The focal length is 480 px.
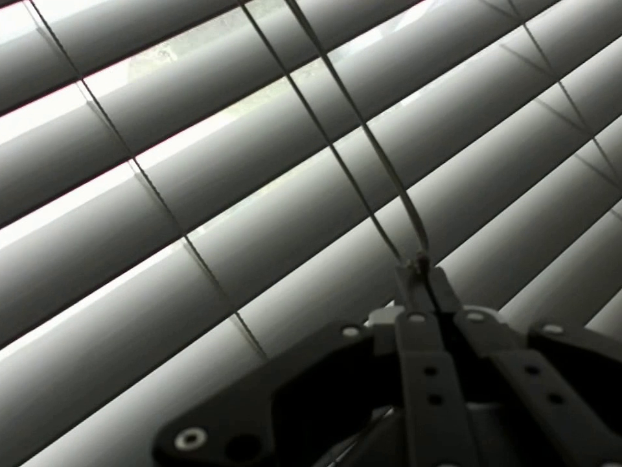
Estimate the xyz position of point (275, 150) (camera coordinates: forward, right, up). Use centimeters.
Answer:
(25.8, -1.9, 4.5)

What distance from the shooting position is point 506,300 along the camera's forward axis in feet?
0.89

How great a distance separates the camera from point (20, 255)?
0.735 ft

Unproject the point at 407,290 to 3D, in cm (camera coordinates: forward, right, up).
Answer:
(14.8, 3.1, -1.8)

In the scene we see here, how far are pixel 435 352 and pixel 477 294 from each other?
18.1 centimetres

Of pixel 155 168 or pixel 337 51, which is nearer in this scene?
pixel 155 168

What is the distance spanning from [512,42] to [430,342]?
0.902 feet

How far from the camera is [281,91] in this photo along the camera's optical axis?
26.5 centimetres

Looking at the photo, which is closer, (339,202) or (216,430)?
(216,430)

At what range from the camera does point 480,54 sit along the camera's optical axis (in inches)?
12.03

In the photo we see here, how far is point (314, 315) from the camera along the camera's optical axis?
0.25 meters

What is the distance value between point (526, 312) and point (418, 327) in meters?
0.19

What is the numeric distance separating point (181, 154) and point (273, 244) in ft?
0.21

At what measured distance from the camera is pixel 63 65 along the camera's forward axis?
0.768 feet

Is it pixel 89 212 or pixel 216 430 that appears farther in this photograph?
pixel 89 212

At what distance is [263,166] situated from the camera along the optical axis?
0.25 metres

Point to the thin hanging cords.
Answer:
(383, 155)

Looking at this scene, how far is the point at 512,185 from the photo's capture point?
0.29m
